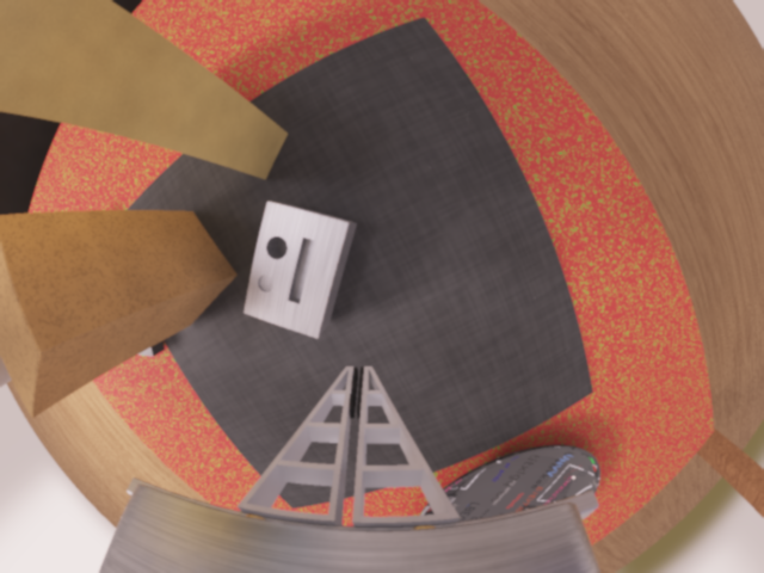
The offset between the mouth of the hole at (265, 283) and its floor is 0.3 centimeters.
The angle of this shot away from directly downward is 11°.
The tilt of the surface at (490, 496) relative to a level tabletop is 0°.
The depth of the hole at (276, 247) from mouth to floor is 2.1 centimeters.
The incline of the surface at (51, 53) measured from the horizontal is 90°.
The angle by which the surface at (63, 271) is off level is 90°.
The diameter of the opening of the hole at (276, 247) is 1.5 centimeters.
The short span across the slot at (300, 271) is 0.9 centimeters.
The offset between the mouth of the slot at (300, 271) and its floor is 1.0 centimeters.
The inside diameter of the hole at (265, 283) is 1.2 centimeters.
